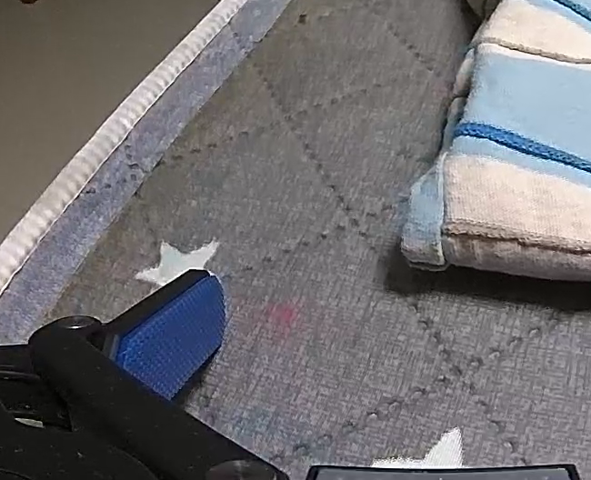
closer one? the spot at pixel 364,163 / the spot at pixel 510,194
a. the spot at pixel 364,163 b. the spot at pixel 510,194
b
closer one? the spot at pixel 532,334 / the spot at pixel 80,72
a. the spot at pixel 532,334 b. the spot at pixel 80,72
a
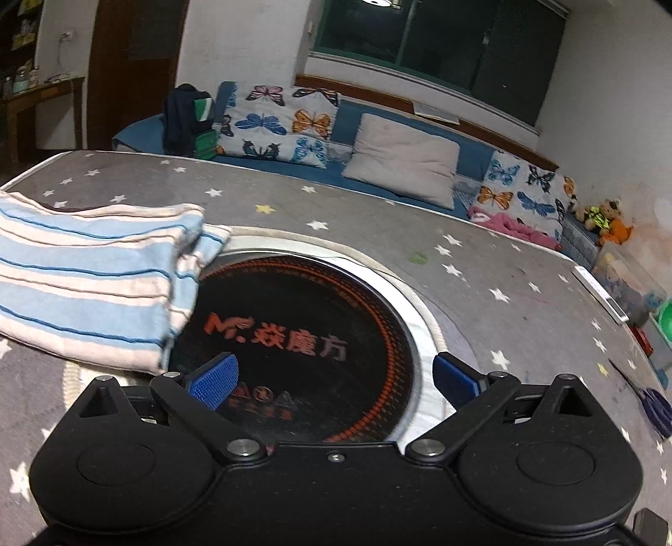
closer one? the spot at pixel 547,234 / the spot at pixel 502,147
a. the spot at pixel 502,147 b. the spot at pixel 547,234
b
closer one? the spot at pixel 395,152 / the spot at pixel 468,476
a. the spot at pixel 468,476 b. the spot at pixel 395,152
a
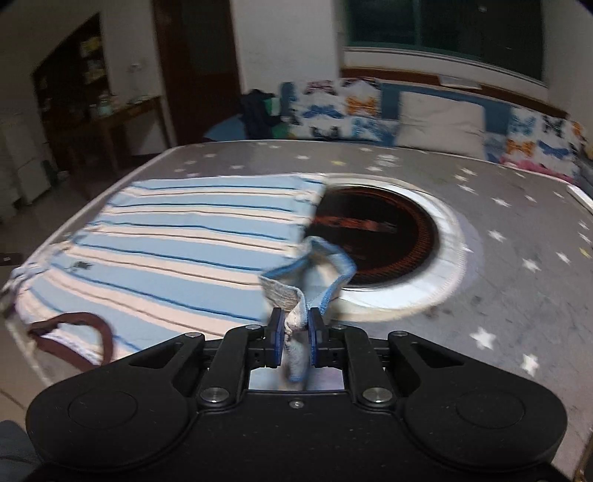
closer one? the spot at pixel 450,159 / the spot at pixel 142,56
a. the spot at pixel 450,159 b. the spot at pixel 142,56
a
closer one? the spot at pixel 494,268 / the spot at pixel 398,43
a. the spot at pixel 398,43 b. the spot at pixel 494,268
b
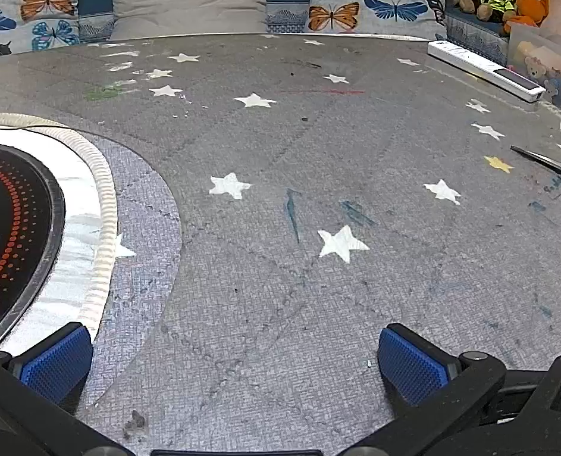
closer one? the spot at pixel 392,186 / the spot at pixel 146,261
a. the spot at pixel 392,186 b. the spot at pixel 146,261
b
closer one? the spot at pixel 197,87 / the spot at pixel 77,284
a. the spot at pixel 197,87 b. the spot at pixel 77,284
b
